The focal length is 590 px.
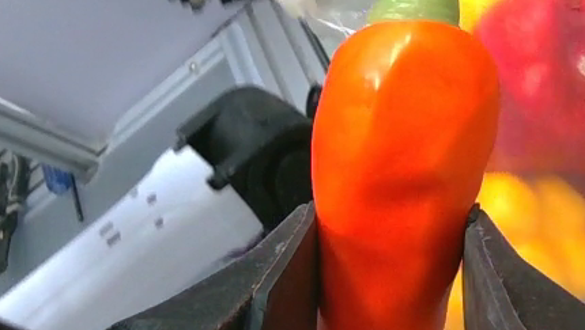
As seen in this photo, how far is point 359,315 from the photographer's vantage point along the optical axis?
12.9 centimetres

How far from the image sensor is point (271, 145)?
0.357 m

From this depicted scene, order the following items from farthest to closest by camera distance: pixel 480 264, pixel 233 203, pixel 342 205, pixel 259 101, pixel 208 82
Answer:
pixel 208 82 > pixel 259 101 > pixel 233 203 > pixel 342 205 > pixel 480 264

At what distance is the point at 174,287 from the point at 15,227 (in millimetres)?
462

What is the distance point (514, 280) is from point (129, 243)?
0.296m

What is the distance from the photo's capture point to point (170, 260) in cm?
36.1

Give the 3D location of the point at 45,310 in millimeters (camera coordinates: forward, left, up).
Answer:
(355, 130, -78)

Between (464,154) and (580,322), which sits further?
(464,154)

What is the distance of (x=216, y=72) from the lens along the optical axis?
0.645m

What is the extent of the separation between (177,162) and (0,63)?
343 mm

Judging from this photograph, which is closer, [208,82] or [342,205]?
[342,205]

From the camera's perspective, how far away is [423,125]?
0.116 metres

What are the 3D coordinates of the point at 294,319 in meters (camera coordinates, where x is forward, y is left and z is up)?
(0.106, -0.001, -0.027)

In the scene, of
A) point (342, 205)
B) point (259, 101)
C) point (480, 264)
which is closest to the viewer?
point (480, 264)

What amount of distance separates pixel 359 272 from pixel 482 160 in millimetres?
36

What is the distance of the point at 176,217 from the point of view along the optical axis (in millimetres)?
357

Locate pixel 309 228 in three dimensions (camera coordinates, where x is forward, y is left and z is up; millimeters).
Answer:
(127, -4, -13)

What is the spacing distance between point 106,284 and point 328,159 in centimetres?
26.2

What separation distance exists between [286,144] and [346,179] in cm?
24.1

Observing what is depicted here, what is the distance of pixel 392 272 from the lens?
12.4cm

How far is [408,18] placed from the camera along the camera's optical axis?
121mm

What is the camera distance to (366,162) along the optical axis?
0.118 m

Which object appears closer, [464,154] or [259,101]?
[464,154]
